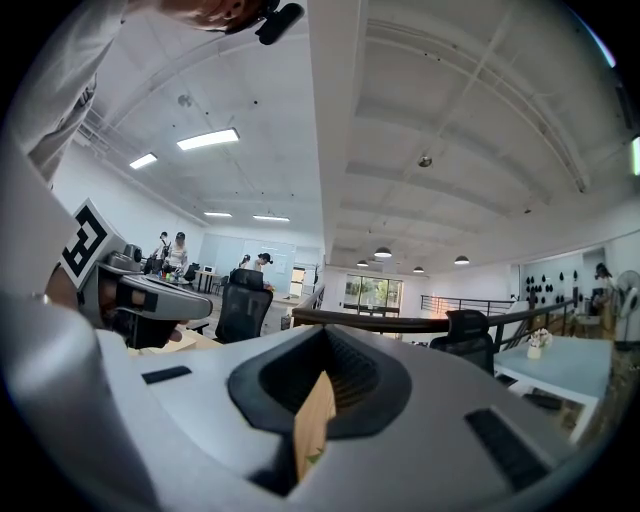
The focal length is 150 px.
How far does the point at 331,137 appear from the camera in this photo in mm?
902

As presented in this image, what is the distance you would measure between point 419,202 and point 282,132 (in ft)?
12.499

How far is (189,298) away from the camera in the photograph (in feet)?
0.432

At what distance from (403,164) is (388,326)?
3205 mm

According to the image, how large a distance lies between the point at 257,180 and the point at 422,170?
4225 millimetres

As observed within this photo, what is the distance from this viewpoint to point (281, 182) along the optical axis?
3908 millimetres

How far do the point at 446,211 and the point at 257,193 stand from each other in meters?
5.987

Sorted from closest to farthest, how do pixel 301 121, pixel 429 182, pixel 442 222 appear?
1. pixel 301 121
2. pixel 429 182
3. pixel 442 222

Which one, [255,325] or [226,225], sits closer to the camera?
[255,325]

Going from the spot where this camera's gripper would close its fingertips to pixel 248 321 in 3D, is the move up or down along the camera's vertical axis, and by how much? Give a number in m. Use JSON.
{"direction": "down", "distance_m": 0.583}

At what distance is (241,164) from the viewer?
320.1 centimetres

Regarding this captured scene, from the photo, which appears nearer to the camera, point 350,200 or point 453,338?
point 453,338

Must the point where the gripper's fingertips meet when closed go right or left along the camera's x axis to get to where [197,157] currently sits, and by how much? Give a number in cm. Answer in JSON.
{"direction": "left", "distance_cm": 329.2}

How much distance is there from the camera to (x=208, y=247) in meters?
5.110

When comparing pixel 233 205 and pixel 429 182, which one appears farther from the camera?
pixel 233 205

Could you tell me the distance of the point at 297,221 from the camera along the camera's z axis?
560.1 cm

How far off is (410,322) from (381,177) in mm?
3174

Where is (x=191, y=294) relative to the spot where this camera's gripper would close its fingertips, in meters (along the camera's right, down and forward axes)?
(-0.148, -0.005, 0.031)

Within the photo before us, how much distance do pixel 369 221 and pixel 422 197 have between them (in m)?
1.972

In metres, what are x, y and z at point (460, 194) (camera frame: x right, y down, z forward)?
(3.438, -1.494, 2.921)

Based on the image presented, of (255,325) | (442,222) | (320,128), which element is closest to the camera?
(320,128)

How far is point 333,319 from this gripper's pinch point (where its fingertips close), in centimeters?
67.4

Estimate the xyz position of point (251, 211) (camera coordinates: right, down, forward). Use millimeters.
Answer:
(-2965, -1668, 5562)

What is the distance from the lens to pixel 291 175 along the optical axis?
11.750 ft

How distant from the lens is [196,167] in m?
3.160

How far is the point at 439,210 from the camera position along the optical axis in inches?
148.23

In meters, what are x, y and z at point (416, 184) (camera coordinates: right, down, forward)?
(2.107, -1.591, 3.002)
